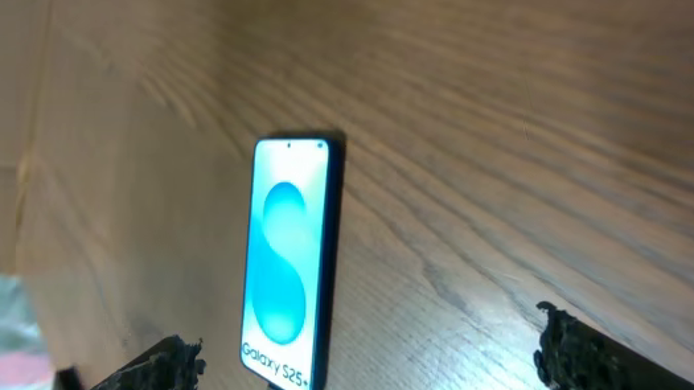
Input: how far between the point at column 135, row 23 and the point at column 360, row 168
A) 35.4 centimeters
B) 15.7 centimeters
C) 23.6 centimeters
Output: A
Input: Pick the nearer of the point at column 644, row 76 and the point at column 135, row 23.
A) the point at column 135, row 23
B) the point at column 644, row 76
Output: B
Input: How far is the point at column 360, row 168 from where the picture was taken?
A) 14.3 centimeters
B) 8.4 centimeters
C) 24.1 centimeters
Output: C
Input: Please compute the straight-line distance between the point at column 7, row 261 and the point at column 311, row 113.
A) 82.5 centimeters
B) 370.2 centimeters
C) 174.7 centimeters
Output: A
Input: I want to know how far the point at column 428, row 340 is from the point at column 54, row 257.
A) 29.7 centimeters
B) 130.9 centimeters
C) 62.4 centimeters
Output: C
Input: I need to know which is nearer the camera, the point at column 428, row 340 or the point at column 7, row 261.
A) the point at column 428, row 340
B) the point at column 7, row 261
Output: A
